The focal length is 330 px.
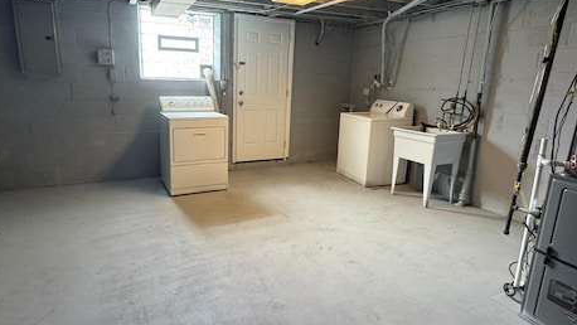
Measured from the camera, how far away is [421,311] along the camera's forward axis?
1.98m

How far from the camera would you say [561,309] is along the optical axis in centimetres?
185

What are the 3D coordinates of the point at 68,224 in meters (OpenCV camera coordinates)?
(-1.89, 0.53, 2.68)

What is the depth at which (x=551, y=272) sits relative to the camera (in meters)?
1.88

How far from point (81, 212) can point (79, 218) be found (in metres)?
0.15

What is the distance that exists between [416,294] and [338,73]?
369 centimetres

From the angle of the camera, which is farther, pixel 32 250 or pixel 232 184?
pixel 232 184

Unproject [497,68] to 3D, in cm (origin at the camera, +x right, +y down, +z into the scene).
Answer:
(201, -92, 341)

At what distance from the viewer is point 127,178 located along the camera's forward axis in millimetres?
3964

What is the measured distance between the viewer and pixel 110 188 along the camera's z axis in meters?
3.61

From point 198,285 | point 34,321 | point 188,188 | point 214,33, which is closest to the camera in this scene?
point 34,321

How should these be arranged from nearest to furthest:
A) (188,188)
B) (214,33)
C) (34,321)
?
(34,321), (188,188), (214,33)

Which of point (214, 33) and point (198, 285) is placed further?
point (214, 33)

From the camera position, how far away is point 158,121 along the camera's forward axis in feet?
13.1

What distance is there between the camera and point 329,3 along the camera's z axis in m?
3.44

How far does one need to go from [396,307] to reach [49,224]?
2.74 meters

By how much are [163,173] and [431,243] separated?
9.60 feet

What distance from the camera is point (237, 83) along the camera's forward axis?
4.35 m

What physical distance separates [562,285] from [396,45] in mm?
3331

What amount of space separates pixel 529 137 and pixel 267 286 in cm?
181

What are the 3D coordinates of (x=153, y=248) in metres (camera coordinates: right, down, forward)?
(-1.02, 0.64, 2.41)

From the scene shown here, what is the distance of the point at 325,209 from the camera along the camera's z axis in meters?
3.37

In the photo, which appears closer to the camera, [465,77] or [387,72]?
[465,77]
